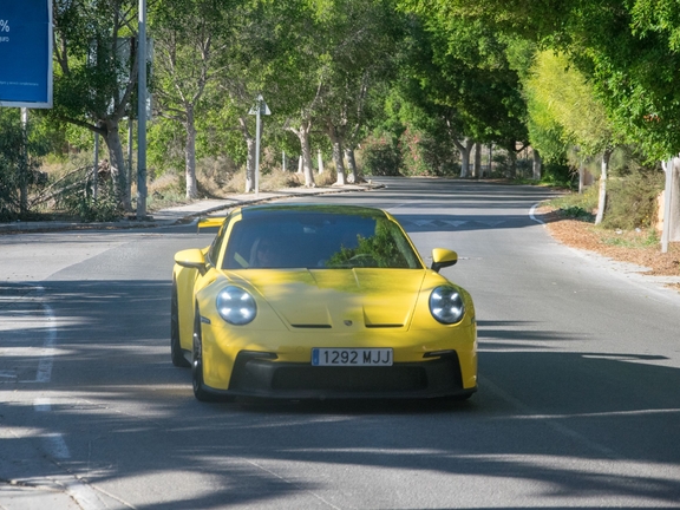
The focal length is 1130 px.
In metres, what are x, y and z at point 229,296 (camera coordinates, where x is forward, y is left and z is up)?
(7.49, 0.74, -0.28)

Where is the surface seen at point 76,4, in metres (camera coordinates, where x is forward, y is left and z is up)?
(31.20, 7.33, 6.97)

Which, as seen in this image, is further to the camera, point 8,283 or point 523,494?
point 8,283

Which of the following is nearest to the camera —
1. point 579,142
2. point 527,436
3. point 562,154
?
point 527,436

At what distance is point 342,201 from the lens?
4272 cm

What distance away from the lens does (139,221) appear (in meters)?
30.5

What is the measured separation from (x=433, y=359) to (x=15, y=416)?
273cm

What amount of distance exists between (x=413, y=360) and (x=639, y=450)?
4.99 feet

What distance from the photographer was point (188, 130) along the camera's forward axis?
45144mm

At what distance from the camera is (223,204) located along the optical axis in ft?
131

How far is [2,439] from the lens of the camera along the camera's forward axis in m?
6.60

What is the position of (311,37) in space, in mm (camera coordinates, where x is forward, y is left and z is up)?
(54554, 1402, 10559)

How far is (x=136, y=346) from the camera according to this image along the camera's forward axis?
33.8 feet

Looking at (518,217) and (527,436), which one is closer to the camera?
(527,436)

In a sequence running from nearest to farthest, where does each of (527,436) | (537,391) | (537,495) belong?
1. (537,495)
2. (527,436)
3. (537,391)

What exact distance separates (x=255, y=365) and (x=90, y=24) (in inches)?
1018

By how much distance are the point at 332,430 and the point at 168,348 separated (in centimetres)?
364

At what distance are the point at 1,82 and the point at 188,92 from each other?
55.1ft

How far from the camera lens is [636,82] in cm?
1457

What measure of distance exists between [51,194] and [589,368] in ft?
81.3

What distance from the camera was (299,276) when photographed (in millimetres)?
7861

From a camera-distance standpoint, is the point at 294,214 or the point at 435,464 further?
the point at 294,214

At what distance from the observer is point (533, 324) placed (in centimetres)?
1241
